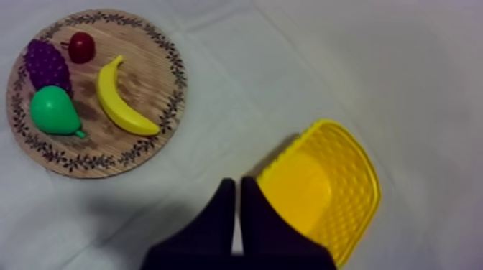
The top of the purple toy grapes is 2 inches above the table.
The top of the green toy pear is 2 inches above the table.
